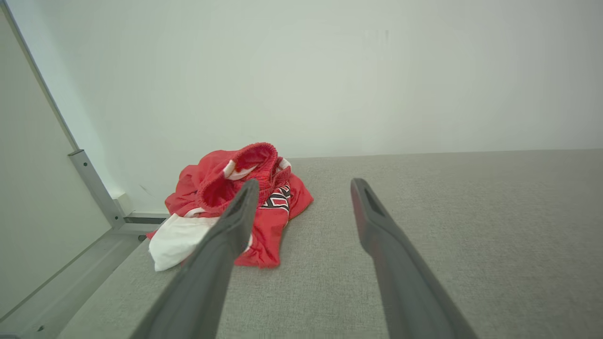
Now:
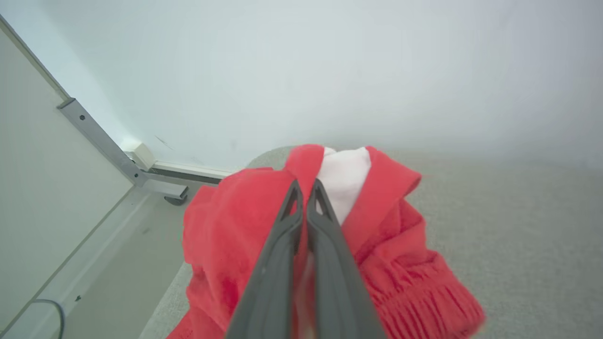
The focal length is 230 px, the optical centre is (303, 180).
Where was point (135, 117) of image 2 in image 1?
[128, 163]
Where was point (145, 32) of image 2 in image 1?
[150, 102]
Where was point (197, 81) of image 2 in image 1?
[182, 131]
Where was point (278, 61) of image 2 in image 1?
[236, 115]
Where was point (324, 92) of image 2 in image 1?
[266, 132]
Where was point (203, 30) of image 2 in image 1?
[189, 100]
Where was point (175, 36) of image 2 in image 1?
[170, 104]
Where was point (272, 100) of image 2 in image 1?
[234, 141]
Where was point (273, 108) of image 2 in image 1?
[234, 145]
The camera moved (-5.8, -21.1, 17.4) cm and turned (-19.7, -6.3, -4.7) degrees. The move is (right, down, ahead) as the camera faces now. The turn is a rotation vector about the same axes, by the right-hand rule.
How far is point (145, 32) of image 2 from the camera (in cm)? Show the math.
In image 1: (150, 102)
Lens distortion: too large to triangulate
Depth by eye ≈ 44.0 cm
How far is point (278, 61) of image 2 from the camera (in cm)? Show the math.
In image 1: (236, 115)
Lens distortion: small
With the camera's turn undone = (236, 115) rotated by (19.7, 6.3, 4.7) degrees = (263, 14)
Parallax in y = 14 - 61 = -47 px
Pixels from centre = 14 - 180 = -166 px
Depth = (focal length * move down - pixels from centre * move ahead) / parallax = (230 * (-21.1) - (-166) * 17.4) / (-47) = (-4853 - (-2888.4)) / (-47) = -1964.6 / (-47) = 41.8 cm
